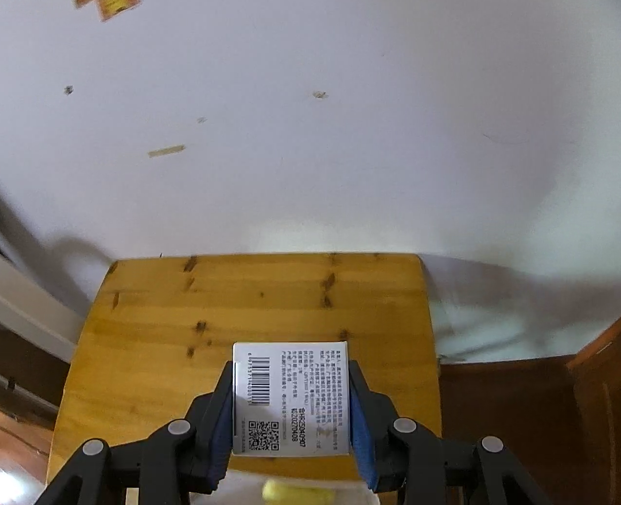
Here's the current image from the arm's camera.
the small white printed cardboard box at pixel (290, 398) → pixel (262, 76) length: 35.7 cm
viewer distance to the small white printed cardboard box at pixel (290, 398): 9.4 cm
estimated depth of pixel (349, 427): 9.0 cm
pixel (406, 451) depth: 6.5 cm
